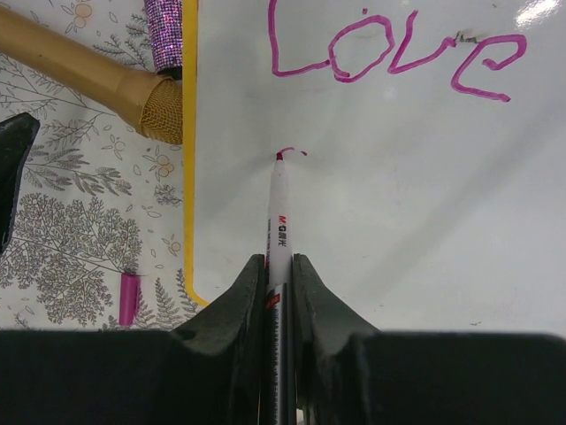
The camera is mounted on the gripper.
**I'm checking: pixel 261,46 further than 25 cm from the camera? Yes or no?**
No.

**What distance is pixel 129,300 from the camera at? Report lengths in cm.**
30.7 cm.

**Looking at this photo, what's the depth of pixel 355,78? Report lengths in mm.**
153 mm.

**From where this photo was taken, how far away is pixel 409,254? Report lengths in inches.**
9.0 in.

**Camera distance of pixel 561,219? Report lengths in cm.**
19.5 cm.

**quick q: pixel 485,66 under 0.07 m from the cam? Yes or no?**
No.

